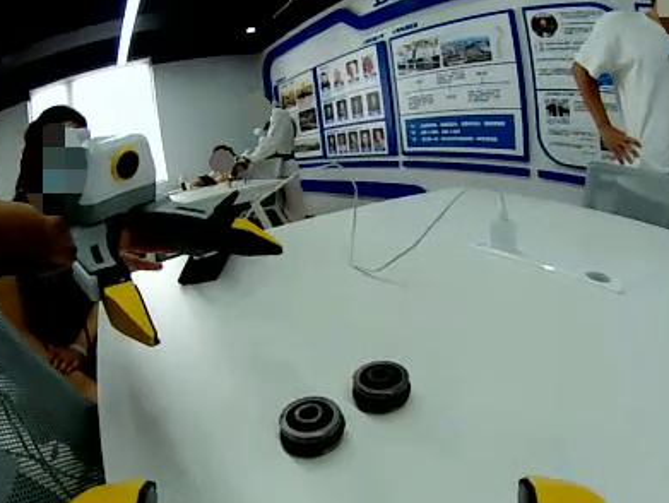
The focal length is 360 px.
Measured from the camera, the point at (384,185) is 315 centimeters away.
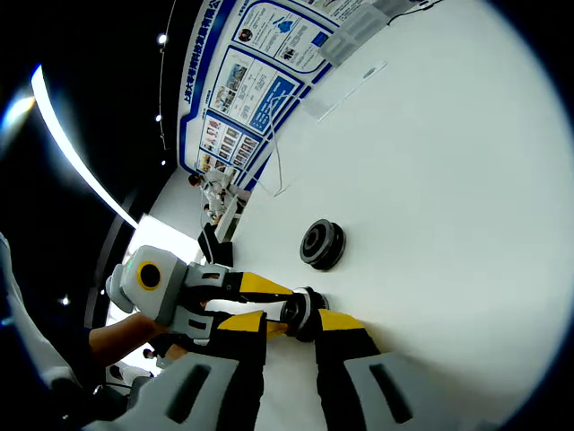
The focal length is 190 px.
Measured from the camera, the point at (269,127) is 245 centimeters away.
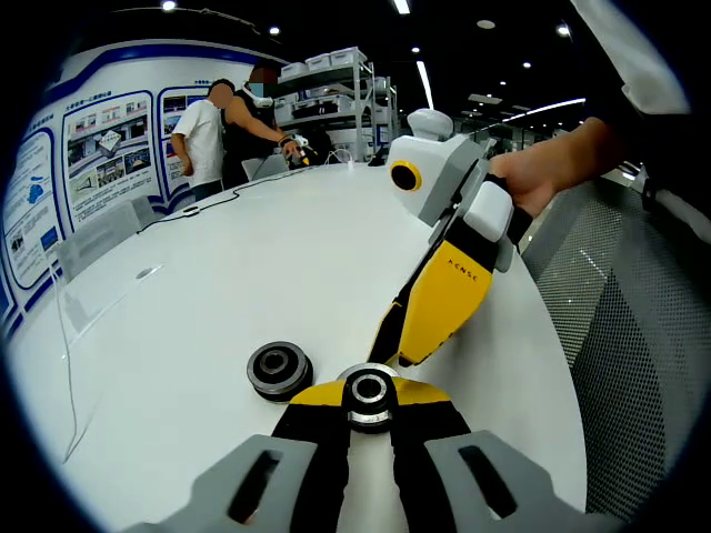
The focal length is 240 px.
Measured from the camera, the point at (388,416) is 10 centimeters away.
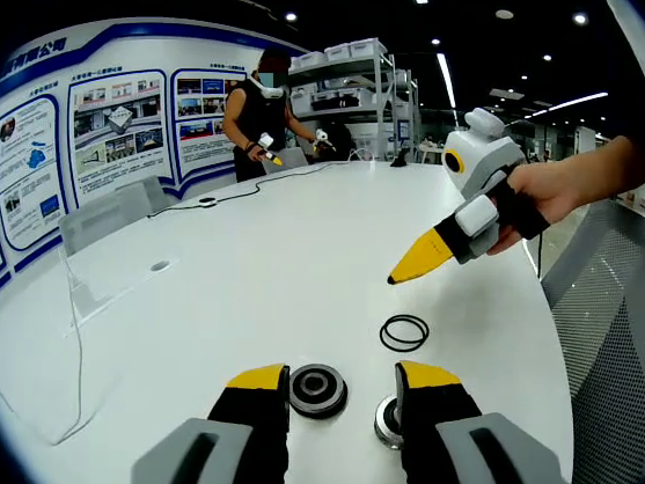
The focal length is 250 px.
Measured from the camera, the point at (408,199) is 62 centimeters away.
